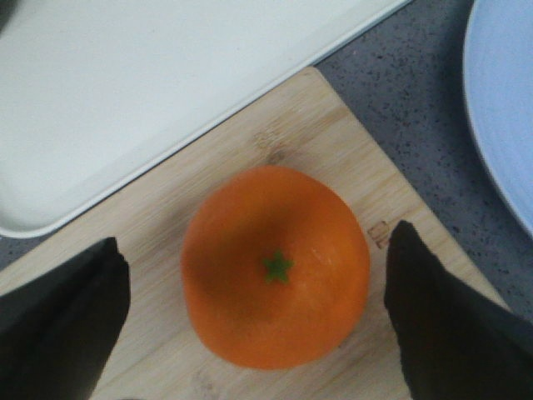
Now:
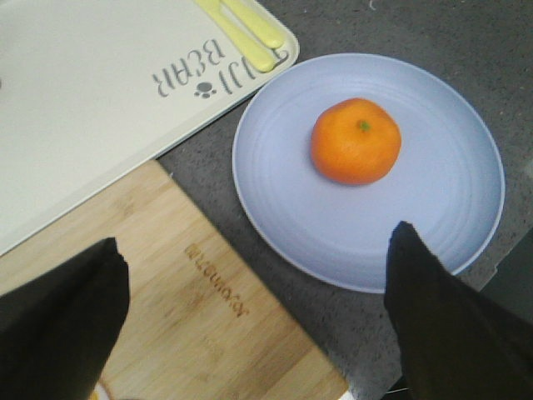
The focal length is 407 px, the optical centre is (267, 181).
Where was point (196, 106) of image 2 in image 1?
out of view
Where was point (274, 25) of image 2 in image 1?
out of view
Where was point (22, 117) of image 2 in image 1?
out of view
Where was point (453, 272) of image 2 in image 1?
out of view
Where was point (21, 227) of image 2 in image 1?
[113, 165]
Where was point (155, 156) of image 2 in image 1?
[312, 62]
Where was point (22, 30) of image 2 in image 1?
out of view
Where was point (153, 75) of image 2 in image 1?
out of view
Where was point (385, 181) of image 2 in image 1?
out of view
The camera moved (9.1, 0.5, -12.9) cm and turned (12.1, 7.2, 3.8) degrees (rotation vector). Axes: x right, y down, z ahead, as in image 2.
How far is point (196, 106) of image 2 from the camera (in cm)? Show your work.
In image 1: out of view, so can't triangulate
Depth ≈ 38.8 cm
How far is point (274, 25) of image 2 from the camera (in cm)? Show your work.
In image 1: out of view, so can't triangulate
Depth ≈ 42.1 cm
